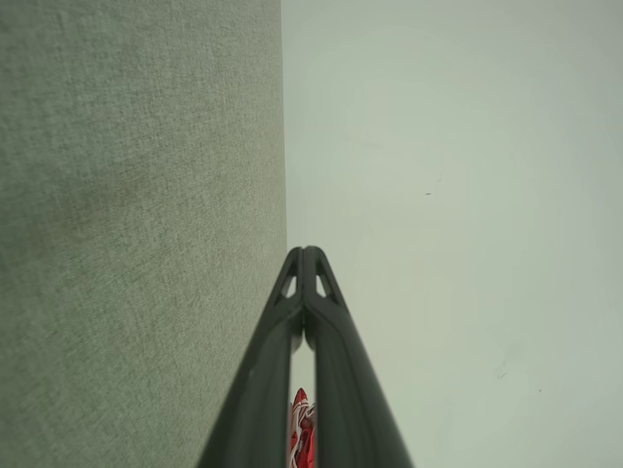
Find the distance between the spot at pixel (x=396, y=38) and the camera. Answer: Approximately 12.8 inches.
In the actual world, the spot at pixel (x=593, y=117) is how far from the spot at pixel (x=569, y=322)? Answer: Approximately 7.9 inches.
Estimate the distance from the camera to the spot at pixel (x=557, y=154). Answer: Approximately 12.0 inches.
